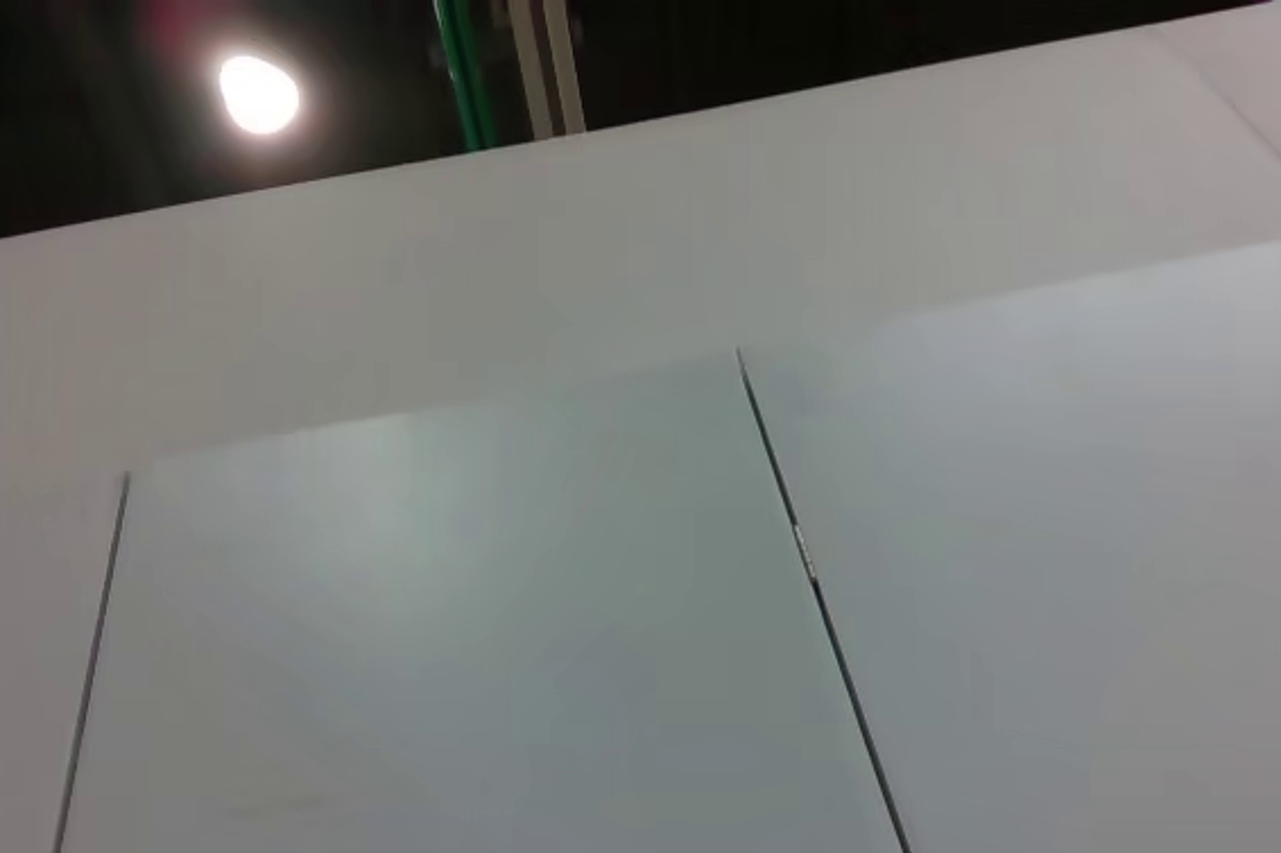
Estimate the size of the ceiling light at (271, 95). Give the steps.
Real size ≈ 14.7 cm
Edges: (225, 95), (297, 95)
Size in pixels = 297 − 225 = 72 px
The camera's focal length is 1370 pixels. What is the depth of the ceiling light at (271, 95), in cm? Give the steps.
Distance = focal length × real size / size in pixels = 1370 × 14.7 / 72 = 279.7 cm
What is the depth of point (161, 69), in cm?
291.2
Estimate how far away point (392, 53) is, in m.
2.92
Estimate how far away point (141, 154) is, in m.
2.98
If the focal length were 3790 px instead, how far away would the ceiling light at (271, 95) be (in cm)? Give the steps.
Distance = focal length × real size / size in pixels = 3790 × 14.7 / 72 = 773.8 cm
